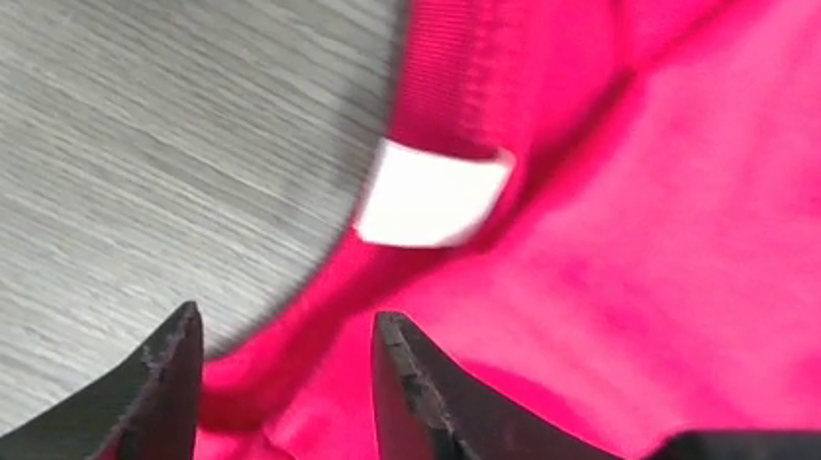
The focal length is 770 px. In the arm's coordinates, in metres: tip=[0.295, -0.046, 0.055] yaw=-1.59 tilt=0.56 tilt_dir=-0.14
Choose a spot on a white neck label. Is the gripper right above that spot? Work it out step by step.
White neck label: at (428, 200)
Spot straight below the gripper: (280, 253)
Offset right in the image ≈ 0.032 m
Offset up in the image ≈ 0.018 m
Image right, in the arm's axes = (cos(yaw), sin(yaw)) = (cos(-1.59), sin(-1.59)) = (-0.019, -1.000)
Image up, in the arm's axes = (-sin(yaw), cos(yaw)) = (1.000, -0.019)
Move = offset right × image right + offset up × image up = 0.032 × (-0.019, -1.000) + 0.018 × (1.000, -0.019) = (0.017, -0.032) m
Target = tip + move = (0.295, -0.046) + (0.017, -0.032) = (0.312, -0.078) m
Distance to move = √(0.017² + (-0.032)²) = 0.036 m
Lined up (within 0.02 m)? 0.036 ≥ 0.02, so no
